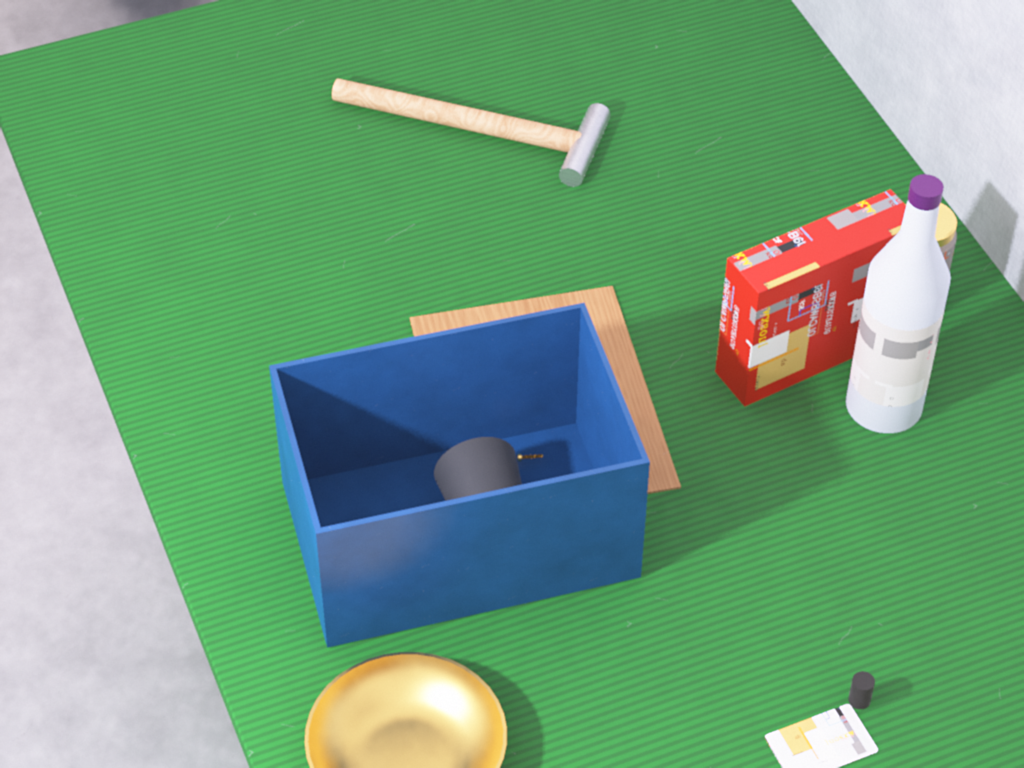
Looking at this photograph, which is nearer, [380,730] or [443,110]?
[380,730]

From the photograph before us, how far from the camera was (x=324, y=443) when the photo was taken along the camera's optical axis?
2.158 m

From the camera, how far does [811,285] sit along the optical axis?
85.67 inches

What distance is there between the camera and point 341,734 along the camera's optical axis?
1995mm

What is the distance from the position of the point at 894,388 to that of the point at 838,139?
1.419ft

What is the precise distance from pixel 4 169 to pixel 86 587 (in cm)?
80.9

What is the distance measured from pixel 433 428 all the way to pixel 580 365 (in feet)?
0.508

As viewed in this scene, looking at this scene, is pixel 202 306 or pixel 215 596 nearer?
pixel 215 596

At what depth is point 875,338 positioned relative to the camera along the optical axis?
215.4 cm

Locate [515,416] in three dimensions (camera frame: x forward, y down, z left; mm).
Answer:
(2206, 32, -3)

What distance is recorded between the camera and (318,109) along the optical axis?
2.552 metres

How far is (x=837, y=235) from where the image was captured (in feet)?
7.182

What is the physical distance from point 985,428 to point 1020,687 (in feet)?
1.004

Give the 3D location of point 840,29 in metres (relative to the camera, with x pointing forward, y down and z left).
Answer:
(2.582, -0.404, -0.374)

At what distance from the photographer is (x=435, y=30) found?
2.643 meters

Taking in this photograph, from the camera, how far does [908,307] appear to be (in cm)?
210.5

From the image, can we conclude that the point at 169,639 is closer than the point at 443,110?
No
